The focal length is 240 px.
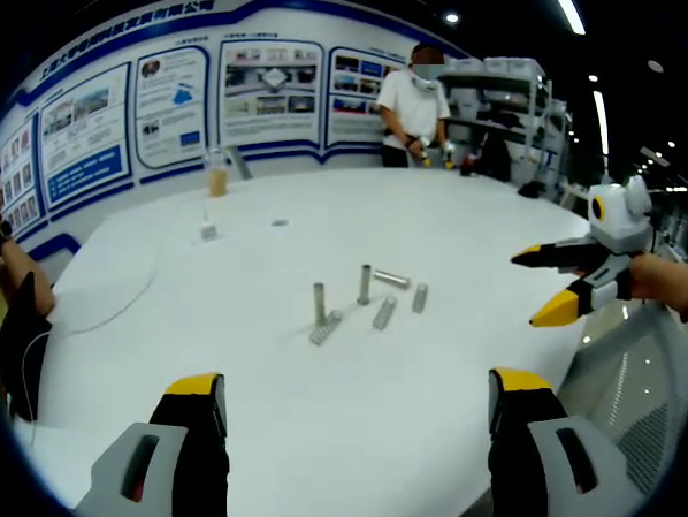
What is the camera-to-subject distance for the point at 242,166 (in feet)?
3.847

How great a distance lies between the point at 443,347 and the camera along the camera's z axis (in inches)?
10.32

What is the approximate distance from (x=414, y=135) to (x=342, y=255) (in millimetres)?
1472

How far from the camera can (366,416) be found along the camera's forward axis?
7.49 inches

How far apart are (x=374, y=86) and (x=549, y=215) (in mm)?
2166

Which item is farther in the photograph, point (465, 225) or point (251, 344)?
point (465, 225)

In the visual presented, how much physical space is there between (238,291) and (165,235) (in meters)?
0.363

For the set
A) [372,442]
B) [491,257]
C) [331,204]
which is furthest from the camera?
[331,204]

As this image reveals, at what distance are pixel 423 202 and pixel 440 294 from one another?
0.512 metres

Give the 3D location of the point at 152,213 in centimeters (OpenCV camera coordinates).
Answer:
(-69.0, -16.2, 66.8)

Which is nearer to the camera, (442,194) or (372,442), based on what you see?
(372,442)

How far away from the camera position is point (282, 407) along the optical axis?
0.195m

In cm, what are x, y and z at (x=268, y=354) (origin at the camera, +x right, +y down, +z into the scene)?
(-8.5, 10.7, 25.1)

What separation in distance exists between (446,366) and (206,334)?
292 millimetres

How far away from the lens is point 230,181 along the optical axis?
1920mm

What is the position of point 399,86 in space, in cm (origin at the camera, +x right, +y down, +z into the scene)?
(37.7, -120.0, 136.8)

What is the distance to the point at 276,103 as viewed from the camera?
5.929 ft

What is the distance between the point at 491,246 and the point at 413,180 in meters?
0.706

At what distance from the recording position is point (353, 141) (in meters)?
2.369

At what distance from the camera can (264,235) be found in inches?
20.11

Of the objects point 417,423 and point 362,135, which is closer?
point 417,423

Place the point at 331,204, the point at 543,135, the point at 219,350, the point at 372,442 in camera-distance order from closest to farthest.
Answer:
the point at 372,442 → the point at 219,350 → the point at 331,204 → the point at 543,135

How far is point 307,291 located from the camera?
1.152 feet
